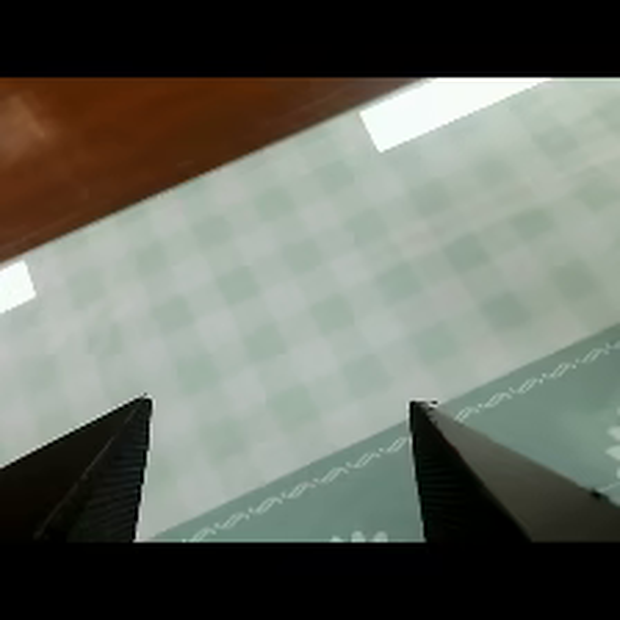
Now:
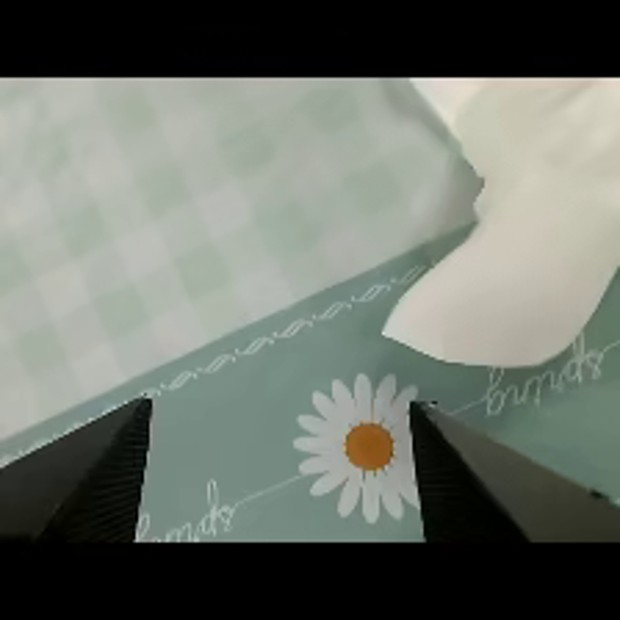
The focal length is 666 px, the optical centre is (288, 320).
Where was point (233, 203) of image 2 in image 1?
[256, 391]
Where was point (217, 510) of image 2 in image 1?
out of view
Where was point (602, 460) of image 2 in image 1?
out of view
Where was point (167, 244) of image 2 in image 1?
[200, 423]
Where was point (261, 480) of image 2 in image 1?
out of view
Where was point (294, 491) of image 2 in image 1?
out of view
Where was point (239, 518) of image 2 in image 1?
out of view
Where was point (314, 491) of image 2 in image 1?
out of view
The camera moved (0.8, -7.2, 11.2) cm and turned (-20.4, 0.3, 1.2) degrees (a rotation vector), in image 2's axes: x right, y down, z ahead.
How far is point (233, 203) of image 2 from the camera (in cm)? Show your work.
In image 1: (256, 391)
Lens distortion: small
Without the rotation = (256, 391) rotated by (20.4, -0.3, -1.2) degrees = (251, 151)
Parallax in y = 151 − 203 = -52 px
Pixels from centre = 151 − 320 = -169 px
Depth = (focal length × move down − pixels from centre × move ahead) ÷ parallax = (666 × (-7.2) − (-169) × 11.2) ÷ (-52) = (-4795.2 − (-1892.8)) ÷ (-52) = -2902.4 ÷ (-52) = 55.8 cm
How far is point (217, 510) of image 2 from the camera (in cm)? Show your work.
In image 1: out of view, so can't triangulate
Depth by eye ≈ 54.4 cm
